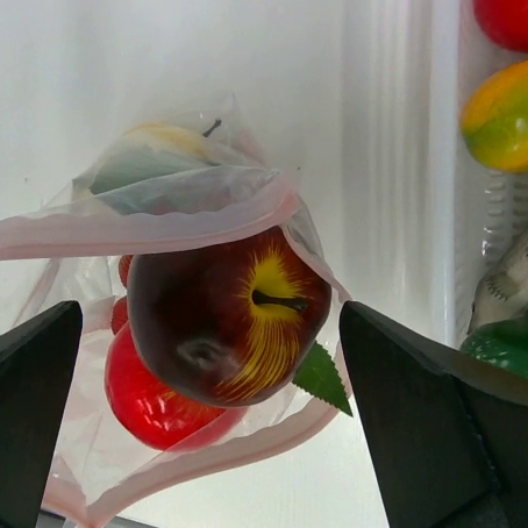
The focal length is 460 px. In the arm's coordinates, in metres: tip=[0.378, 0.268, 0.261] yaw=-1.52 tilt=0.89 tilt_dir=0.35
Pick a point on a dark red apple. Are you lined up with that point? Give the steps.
Dark red apple: pixel (226, 318)
Spot straight below the gripper: (218, 308)
Gap right in the picture ≈ 0.002 m
Gap up in the picture ≈ -0.003 m
Picture right, in the arm's axes = (cos(yaw), sin(yaw)) = (cos(-1.52), sin(-1.52)) = (0.051, -0.999)
Picture up, in the arm's axes = (-sin(yaw), cos(yaw)) = (0.999, 0.051)
Move = gap right × picture right + gap up × picture up = 0.002 × (0.051, -0.999) + (-0.003) × (0.999, 0.051) = (-0.003, -0.002) m
Target = tip + move = (0.378, 0.268) + (-0.003, -0.002) = (0.375, 0.266) m
Length of the move = √((-0.003)² + (-0.002)²) = 0.004 m
Lined up (within 0.02 m)? 0.004 < 0.02, so yes
